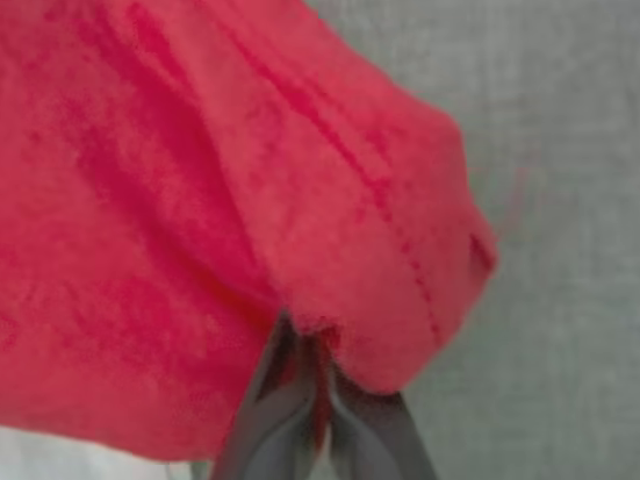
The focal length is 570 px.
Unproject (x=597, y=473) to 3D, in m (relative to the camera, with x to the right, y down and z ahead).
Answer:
(0.063, 0.053, 0.124)

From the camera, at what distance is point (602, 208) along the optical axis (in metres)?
0.125

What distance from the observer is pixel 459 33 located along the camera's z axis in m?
0.128

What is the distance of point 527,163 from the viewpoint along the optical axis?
127 millimetres

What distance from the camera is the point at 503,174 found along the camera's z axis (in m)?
0.127

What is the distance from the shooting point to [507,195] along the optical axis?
0.415 ft

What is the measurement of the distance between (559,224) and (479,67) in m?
0.039

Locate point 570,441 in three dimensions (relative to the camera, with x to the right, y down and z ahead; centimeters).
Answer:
(5.7, 4.5, 12.5)

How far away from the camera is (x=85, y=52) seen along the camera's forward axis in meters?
0.126

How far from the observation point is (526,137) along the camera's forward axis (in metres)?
0.127

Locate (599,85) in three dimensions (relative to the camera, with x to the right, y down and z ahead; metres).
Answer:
(0.061, -0.034, 0.126)

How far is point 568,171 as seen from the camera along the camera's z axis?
126 mm

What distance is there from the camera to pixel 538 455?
0.411ft
